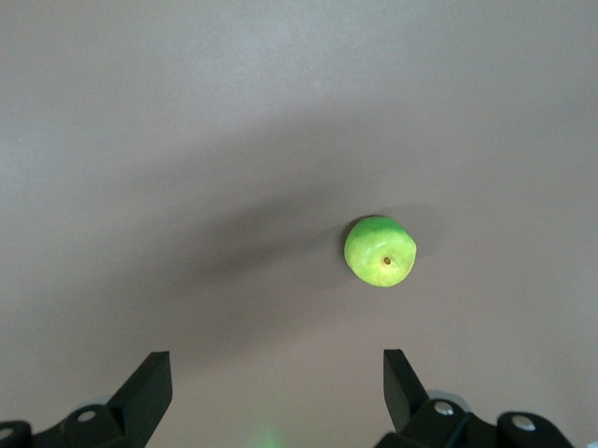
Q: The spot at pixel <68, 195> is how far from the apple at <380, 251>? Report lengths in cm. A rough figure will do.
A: That's roughly 37 centimetres.
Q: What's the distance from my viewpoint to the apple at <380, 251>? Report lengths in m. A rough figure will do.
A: 0.40 metres.
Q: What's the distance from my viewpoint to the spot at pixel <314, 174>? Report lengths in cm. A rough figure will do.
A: The depth is 43 centimetres.
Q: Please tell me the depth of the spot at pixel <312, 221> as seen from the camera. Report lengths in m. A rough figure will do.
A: Depth: 0.46 metres.
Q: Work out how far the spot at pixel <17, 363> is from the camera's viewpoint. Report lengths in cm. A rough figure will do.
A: Depth: 50 centimetres.
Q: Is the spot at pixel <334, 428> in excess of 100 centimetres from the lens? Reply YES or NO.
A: NO
